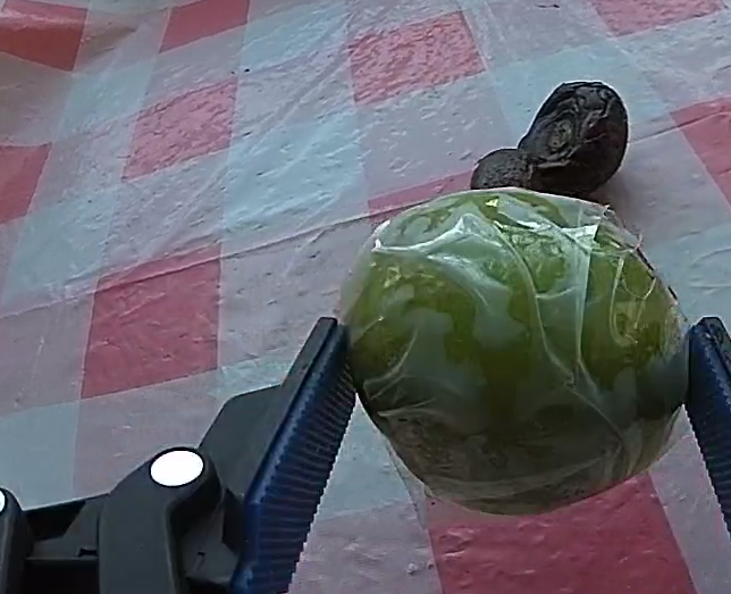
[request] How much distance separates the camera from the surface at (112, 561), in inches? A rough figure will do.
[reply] It's 3 inches away.
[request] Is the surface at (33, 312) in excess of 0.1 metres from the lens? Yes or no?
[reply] Yes
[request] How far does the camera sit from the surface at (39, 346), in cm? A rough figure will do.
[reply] Looks like 25 centimetres.
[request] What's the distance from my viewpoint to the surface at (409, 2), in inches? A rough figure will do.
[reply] I'd estimate 13 inches.
